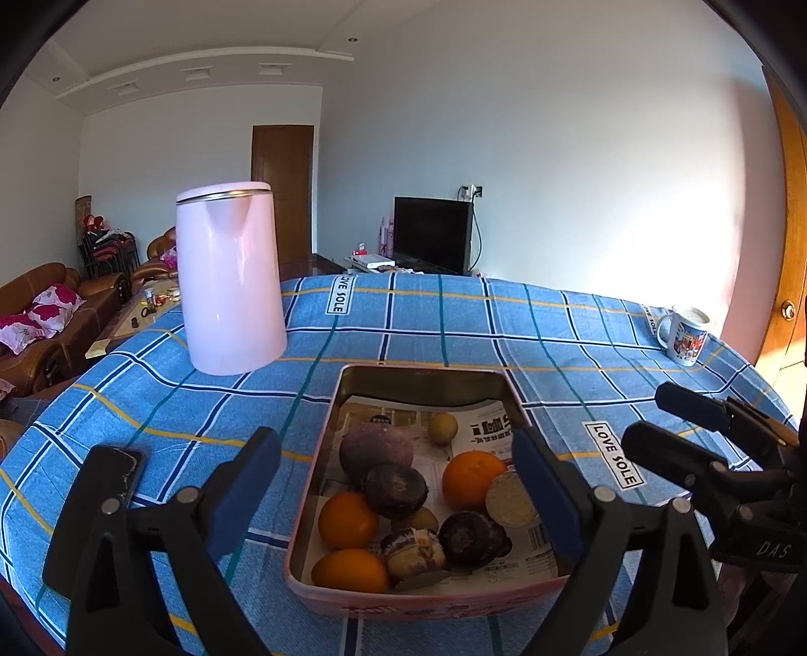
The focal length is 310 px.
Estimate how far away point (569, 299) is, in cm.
49.1
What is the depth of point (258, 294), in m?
0.327
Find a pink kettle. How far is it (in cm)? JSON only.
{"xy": [230, 280], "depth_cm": 29.3}
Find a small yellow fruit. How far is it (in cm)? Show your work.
Position in the image: (443, 428)
Edges: (427, 429), (458, 429)
Apparent span = 458 - 427 = 31 px
True span ~ 2.6 cm
Depth = focal length * true span / apparent span = 310 * 2.6 / 31 = 26.0 cm
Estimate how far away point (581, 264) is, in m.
1.227
